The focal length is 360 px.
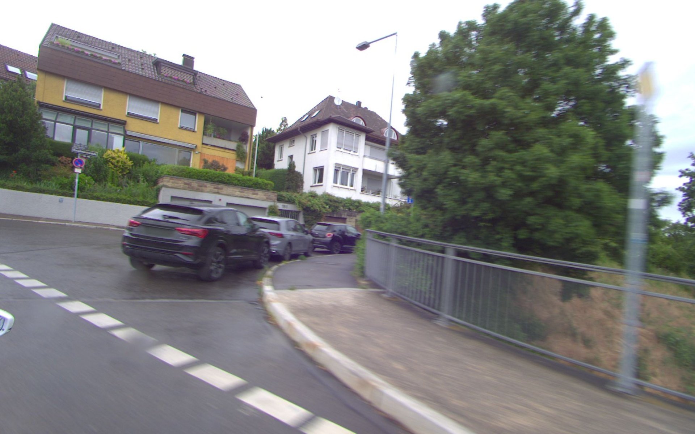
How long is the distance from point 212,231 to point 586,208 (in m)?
8.53

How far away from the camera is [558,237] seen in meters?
8.05

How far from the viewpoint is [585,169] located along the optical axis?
29.4 ft

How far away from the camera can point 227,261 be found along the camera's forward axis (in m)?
8.01

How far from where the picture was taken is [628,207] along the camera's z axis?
30.3ft

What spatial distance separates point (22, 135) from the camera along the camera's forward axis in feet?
57.7

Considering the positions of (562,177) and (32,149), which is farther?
(32,149)

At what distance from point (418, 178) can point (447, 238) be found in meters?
2.06

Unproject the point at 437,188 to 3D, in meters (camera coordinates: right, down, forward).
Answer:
(2.31, -0.95, 9.37)

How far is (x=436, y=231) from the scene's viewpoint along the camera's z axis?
10.1m

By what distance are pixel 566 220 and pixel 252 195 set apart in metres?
18.9

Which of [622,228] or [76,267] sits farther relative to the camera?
[622,228]

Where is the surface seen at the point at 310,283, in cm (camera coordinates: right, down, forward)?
(-86, 120, 789)

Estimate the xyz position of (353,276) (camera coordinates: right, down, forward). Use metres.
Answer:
(0.11, 1.21, 9.01)

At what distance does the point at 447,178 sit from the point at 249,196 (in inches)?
664

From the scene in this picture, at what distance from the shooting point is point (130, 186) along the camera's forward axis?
2098cm

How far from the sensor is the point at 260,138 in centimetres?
4839

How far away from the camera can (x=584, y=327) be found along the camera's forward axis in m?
14.5

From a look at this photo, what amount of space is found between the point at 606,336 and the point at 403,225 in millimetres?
10083

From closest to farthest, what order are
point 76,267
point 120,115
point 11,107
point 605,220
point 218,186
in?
point 76,267
point 605,220
point 11,107
point 218,186
point 120,115

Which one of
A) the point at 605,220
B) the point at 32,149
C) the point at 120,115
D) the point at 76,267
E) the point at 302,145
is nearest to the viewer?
the point at 76,267

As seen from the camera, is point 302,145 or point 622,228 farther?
point 302,145

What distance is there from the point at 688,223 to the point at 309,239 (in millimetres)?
32228
